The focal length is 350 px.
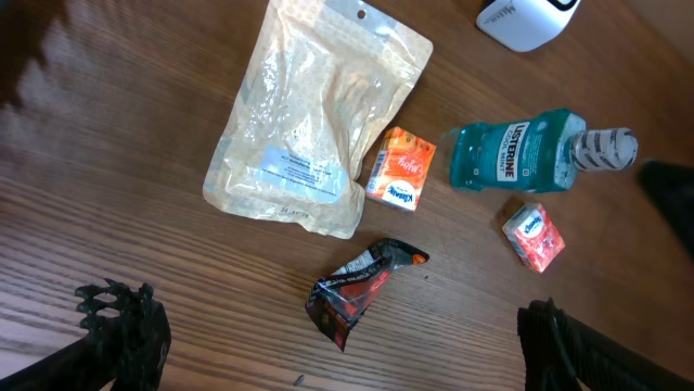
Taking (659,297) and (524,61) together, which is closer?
(524,61)

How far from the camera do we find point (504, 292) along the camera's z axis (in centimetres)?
45.2

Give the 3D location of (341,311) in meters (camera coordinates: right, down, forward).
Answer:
(-0.007, 0.115, 0.352)

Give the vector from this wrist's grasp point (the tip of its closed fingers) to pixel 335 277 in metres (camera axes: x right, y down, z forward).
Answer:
(-0.011, 0.045, 0.248)

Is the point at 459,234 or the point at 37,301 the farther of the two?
the point at 459,234

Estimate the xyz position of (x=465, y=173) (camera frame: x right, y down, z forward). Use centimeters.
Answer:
(12.8, -2.5, 38.5)

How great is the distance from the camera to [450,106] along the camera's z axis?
1.331ft

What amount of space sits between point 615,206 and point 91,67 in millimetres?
671

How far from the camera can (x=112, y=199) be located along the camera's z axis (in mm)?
285

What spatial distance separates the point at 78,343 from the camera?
0.070 m

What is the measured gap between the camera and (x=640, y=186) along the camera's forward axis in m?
0.551

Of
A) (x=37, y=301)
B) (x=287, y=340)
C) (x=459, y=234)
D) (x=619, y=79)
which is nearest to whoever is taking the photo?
(x=37, y=301)

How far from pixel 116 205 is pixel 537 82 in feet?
1.620

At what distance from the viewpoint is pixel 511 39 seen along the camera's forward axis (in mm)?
416

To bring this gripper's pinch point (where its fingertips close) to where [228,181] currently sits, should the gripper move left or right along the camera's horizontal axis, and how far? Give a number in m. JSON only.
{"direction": "left", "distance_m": 0.100}

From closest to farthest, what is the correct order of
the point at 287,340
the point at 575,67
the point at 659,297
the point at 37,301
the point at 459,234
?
the point at 37,301, the point at 287,340, the point at 459,234, the point at 575,67, the point at 659,297

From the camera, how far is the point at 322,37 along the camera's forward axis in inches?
12.70

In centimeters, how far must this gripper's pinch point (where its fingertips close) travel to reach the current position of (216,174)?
23.3

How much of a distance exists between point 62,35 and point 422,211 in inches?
14.11

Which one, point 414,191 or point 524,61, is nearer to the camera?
point 414,191

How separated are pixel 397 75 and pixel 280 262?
21.6 centimetres

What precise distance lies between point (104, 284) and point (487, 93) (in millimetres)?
441

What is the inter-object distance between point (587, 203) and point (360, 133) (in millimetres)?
378

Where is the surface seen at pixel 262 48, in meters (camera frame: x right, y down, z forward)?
(-0.075, -0.129, 0.307)

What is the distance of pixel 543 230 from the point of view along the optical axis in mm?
431

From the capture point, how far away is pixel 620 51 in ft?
1.696

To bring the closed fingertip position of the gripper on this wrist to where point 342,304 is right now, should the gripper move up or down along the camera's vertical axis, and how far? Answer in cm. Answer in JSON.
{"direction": "down", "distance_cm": 7.4}
